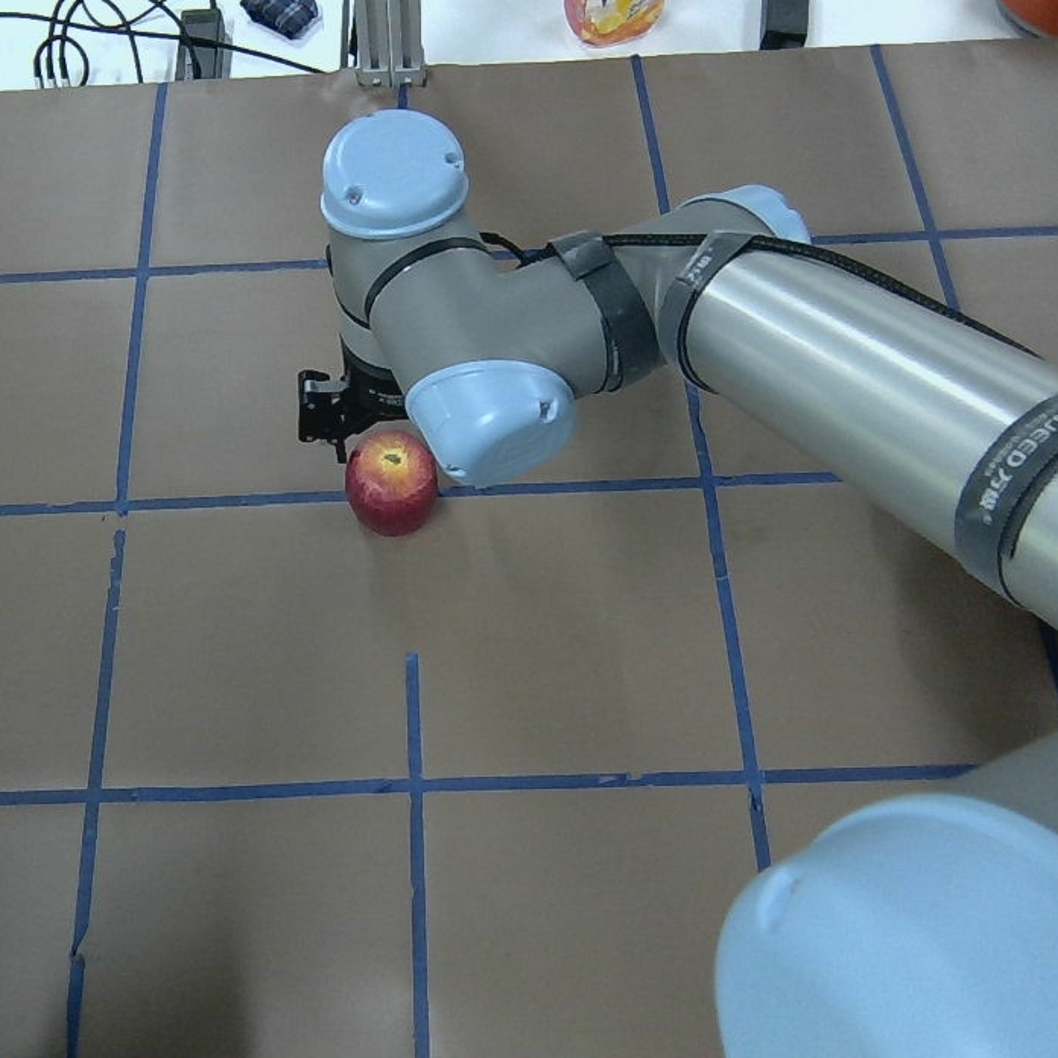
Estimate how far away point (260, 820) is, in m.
0.779
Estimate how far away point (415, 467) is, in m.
0.811
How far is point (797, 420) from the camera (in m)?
0.444
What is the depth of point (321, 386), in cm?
74.4
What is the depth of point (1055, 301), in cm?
92.6
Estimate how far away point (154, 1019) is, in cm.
72.9
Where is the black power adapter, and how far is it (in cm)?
(785, 9), 115.3 cm
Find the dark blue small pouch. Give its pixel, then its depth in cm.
(283, 11), 120.7 cm
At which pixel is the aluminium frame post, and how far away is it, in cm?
(382, 35), 100.7 cm
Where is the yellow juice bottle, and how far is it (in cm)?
(605, 5), 114.5 cm
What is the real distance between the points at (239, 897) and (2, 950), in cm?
17.1
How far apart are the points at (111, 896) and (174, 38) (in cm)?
91.8
